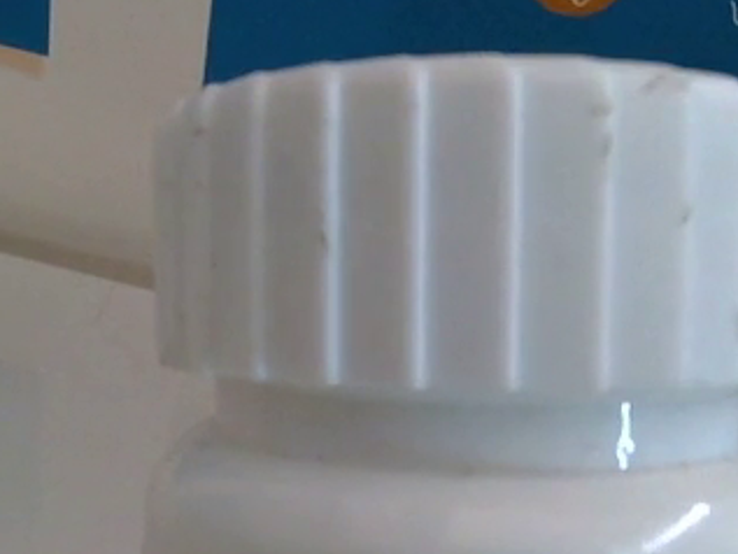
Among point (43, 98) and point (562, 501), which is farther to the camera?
point (43, 98)

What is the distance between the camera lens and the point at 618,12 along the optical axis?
586 millimetres

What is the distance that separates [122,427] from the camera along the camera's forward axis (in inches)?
18.88

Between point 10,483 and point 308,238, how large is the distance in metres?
0.42

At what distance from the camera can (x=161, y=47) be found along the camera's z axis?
651mm

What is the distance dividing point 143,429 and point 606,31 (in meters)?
0.37

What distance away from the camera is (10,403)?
0.48m

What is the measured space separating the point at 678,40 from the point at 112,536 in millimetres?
443

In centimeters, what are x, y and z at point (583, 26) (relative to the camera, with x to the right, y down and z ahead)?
(13.7, -15.8, 59.2)

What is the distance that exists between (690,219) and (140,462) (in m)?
0.44

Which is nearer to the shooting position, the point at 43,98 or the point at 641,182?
the point at 641,182

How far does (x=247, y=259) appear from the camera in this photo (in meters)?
0.05

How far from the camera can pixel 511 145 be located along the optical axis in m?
0.04

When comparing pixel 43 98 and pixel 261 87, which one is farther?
pixel 43 98

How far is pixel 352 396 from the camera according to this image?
0.05m

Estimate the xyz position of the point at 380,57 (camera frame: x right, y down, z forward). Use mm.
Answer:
(9, -143, 623)

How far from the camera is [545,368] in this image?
0.144 feet

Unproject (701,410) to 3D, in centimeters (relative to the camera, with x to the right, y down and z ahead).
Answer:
(1.8, 0.7, 4.7)

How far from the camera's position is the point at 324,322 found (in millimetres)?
46

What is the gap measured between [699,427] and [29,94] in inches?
27.34
